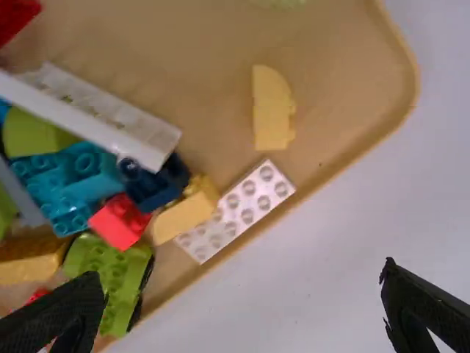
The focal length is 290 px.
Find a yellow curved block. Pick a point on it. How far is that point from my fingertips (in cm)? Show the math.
Where the fingertips would meet: pixel (242, 283), depth ~ 9.5 cm
Yellow curved block: pixel (272, 111), depth ~ 16.7 cm
Ahead = object depth - fingertip depth = 16.7 - 9.5 = 7.2 cm
Right of the fingertips ~ 1.7 cm
Down from the fingertips ~ -7.4 cm
Distance = sqrt(ahead**2 + right**2 + down**2) = sqrt(7.2**2 + 1.7**2 + (-7.4)**2) = 10.5 cm
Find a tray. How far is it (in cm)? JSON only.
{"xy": [349, 81], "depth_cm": 18.8}
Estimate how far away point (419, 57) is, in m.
0.185
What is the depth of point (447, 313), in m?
0.065
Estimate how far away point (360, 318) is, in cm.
26.5
